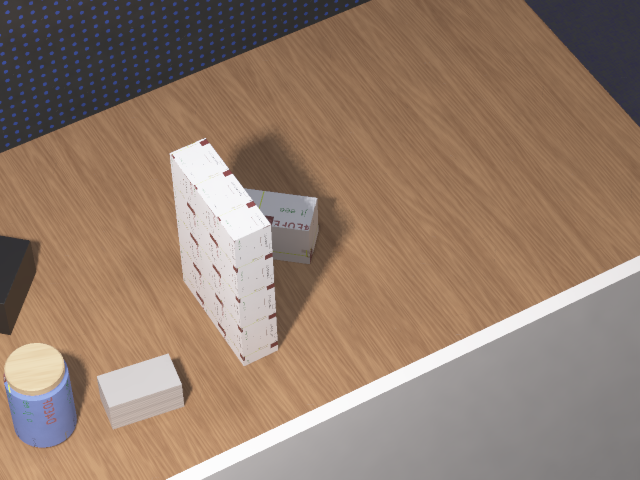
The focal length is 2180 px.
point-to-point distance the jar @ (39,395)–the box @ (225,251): 0.31m.
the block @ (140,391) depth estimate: 2.99m.
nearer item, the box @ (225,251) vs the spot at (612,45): The box @ (225,251).
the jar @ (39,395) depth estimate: 2.90m.
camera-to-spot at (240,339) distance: 3.03m.
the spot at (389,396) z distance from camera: 2.60m.
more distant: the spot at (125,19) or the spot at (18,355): The spot at (125,19).
